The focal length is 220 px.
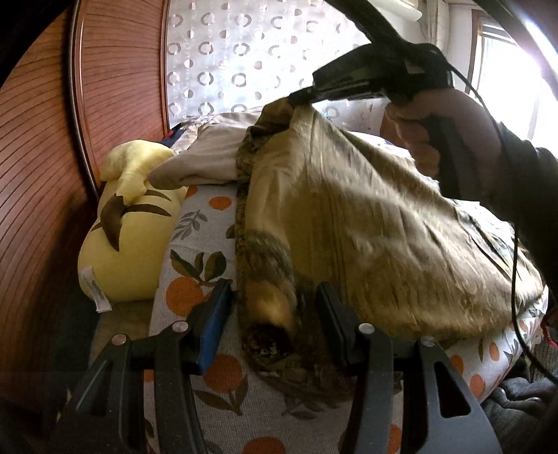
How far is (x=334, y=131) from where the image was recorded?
0.194 m

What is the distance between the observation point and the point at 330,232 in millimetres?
143

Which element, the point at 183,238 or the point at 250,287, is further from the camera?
the point at 183,238

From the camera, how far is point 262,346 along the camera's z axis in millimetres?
94

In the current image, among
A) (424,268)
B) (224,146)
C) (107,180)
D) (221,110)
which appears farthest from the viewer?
(221,110)

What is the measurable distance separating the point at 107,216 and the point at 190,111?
1858 millimetres

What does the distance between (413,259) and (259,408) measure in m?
0.140

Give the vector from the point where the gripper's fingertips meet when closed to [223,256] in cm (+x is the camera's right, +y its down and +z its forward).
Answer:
(-3.3, -2.1, 0.9)

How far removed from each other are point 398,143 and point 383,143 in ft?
2.260

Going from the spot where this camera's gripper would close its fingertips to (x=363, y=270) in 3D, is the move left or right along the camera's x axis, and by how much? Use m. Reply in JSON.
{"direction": "right", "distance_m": 0.058}

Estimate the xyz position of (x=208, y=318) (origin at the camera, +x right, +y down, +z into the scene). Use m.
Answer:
(-0.028, 0.035, 0.084)

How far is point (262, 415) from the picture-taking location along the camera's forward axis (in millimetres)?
74

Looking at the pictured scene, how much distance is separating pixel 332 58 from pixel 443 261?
2.128m

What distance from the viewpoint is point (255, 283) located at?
10.8 cm

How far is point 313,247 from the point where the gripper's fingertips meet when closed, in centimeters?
3.8

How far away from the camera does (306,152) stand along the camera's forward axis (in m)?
0.171

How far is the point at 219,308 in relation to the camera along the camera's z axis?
96mm

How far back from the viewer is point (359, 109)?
1771 mm

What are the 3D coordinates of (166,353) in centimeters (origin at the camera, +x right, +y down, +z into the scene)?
(-3.8, 4.2, 6.2)

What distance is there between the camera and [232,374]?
0.287ft

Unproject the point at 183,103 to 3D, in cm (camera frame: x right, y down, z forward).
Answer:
(-81.5, -120.2, 157.7)

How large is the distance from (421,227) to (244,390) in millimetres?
187

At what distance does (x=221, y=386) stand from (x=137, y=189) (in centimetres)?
32.4

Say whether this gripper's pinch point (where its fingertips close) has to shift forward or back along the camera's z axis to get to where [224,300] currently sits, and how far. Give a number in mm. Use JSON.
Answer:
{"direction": "back", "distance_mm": 27}

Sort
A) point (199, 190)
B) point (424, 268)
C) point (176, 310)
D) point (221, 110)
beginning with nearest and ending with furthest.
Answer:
point (176, 310) < point (424, 268) < point (199, 190) < point (221, 110)

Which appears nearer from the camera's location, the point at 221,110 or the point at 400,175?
the point at 400,175

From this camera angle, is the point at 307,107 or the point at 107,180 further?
the point at 107,180
